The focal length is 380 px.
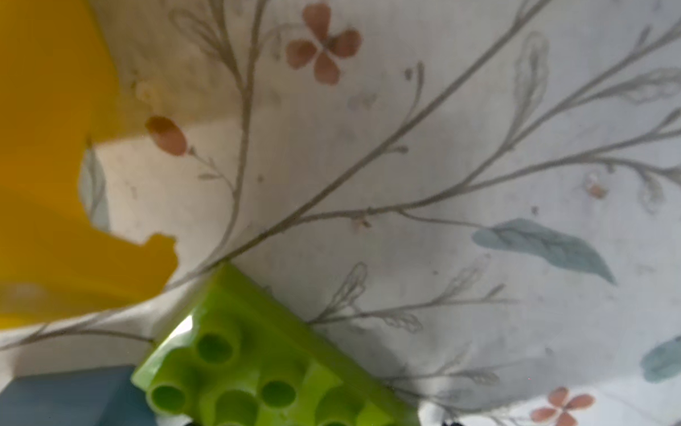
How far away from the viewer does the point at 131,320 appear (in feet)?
0.285

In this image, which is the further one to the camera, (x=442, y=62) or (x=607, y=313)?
(x=607, y=313)

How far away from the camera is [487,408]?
101mm

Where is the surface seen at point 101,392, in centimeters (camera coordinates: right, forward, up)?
(-5.6, 8.5, -3.9)

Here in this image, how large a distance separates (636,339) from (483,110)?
68 millimetres

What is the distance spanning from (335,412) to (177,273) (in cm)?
4.4

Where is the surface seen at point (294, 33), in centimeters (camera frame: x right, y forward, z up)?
(-0.8, 6.8, 2.9)

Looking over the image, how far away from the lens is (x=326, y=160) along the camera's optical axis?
7.6 cm

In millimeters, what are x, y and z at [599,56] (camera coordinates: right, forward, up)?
(47, 72, 26)

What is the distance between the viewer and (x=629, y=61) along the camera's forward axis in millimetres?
72

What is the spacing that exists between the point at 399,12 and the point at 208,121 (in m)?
0.039

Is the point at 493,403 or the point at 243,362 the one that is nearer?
the point at 243,362

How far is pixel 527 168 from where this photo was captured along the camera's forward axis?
0.079 meters

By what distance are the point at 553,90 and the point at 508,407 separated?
0.245 ft

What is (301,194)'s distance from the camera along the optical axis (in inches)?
3.08

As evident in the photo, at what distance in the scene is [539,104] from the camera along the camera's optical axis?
7.4cm

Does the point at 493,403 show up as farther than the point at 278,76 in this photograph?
Yes

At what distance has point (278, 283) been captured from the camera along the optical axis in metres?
0.085

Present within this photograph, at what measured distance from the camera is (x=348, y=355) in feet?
0.305

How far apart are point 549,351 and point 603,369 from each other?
0.016 meters

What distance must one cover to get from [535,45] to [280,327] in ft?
0.229
